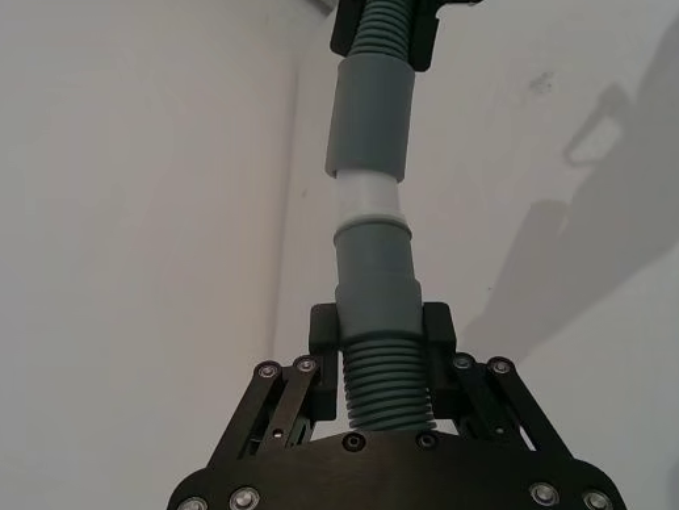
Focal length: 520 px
### depth check: the point at (431, 380) vs the point at (129, 481), which is farther
[A] the point at (129, 481) [B] the point at (431, 380)
A

### Depth to the point at (180, 32), please.
[A] 115.1 cm [B] 63.3 cm
B

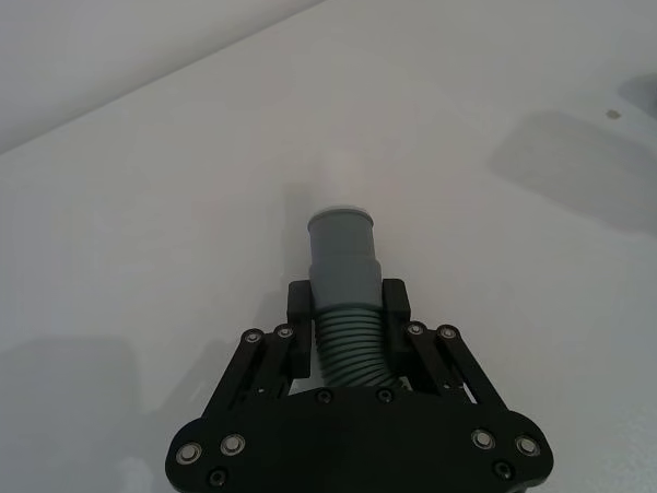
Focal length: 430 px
### depth check: the point at (356, 70) vs the point at (279, 218), which is farther
[A] the point at (356, 70) [B] the point at (279, 218)
A

### Depth to the point at (165, 292), please.
[A] 35.2 cm [B] 10.2 cm [C] 65.4 cm [D] 19.0 cm
D

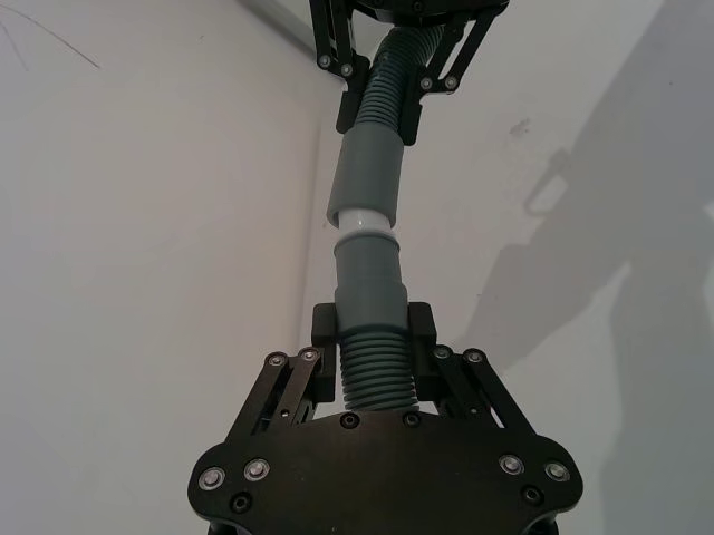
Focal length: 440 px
### depth check: the point at (598, 463) vs the point at (310, 439), which is farther
[A] the point at (598, 463) [B] the point at (310, 439)
A

### Depth to the point at (372, 513), please.
[A] 8.8 cm [B] 1.0 cm [C] 2.1 cm [D] 4.2 cm
A

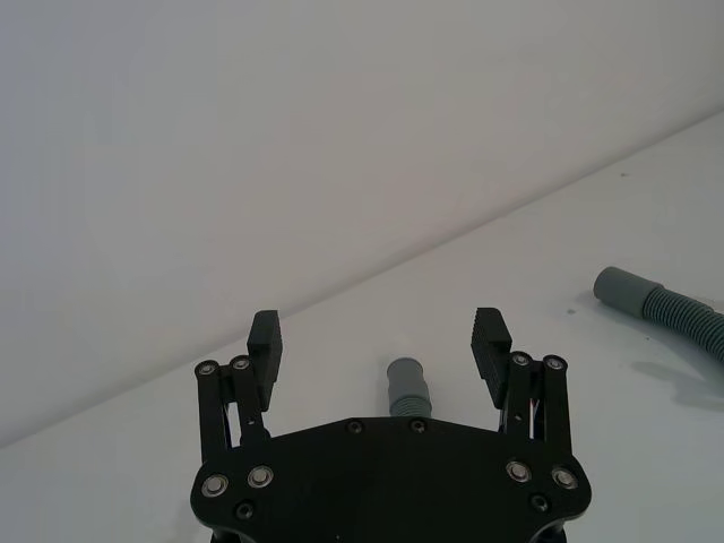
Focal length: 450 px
### depth check: the point at (143, 324) vs the point at (588, 16), which is farther
[A] the point at (588, 16) [B] the point at (143, 324)
A

### Depth to the point at (649, 515), please.
[A] 35.8 cm [B] 23.2 cm
B

